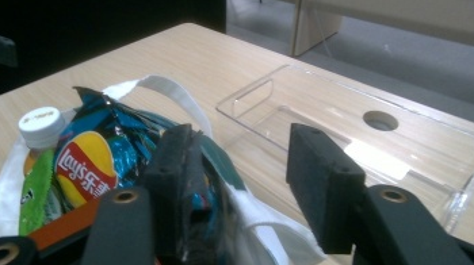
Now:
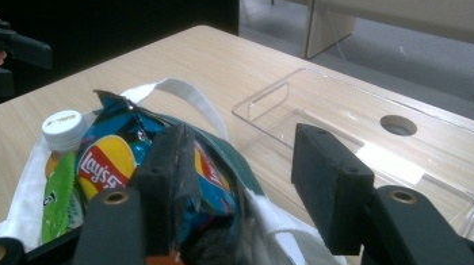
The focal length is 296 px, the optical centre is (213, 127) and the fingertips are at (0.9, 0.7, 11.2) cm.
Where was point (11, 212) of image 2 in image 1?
out of view
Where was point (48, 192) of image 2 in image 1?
[25, 190]
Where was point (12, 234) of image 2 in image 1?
out of view
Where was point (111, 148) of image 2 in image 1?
[89, 144]
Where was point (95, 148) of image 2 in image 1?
[73, 144]
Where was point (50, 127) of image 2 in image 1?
[27, 124]
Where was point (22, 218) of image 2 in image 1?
out of view
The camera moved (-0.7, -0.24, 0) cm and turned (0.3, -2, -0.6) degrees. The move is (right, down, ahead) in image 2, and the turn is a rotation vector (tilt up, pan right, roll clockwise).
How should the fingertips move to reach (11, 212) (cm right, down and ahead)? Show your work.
In image 1: out of view, so can't triangulate
Depth ≈ 24.3 cm
Right of the camera ≈ -16.8 cm
Down from the camera ≈ 7.1 cm
Offset = (right, down, depth) − fingertips = (-16.8, 7.1, 24.3) − (0.9, 0.7, 11.2) = (-17.7, 6.4, 13.1) cm
Between the fingers? no
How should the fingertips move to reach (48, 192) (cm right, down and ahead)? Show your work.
In image 1: (25, 190)
Lens distortion: small
Without the rotation = (25, 190) rotated by (-0.3, 2, 0.6) degrees = (38, 188)
Disparity in x = 38 − 48 = -10 px
Pixels from centre = 38 − 213 = -175 px
Depth = (focal length × move right − pixels from centre × move ahead) / disparity = (296 × (-0.7) − (-175) × 0) / (-10) = (-207.2 − 0) / (-10) = -207.2 / (-10) = 20.7 cm
Right of the camera ≈ -11.7 cm
Down from the camera ≈ 4.6 cm
Offset = (right, down, depth) − fingertips = (-11.7, 4.6, 20.7) − (0.9, 0.7, 11.2) = (-12.6, 3.9, 9.5) cm
Between the fingers? no
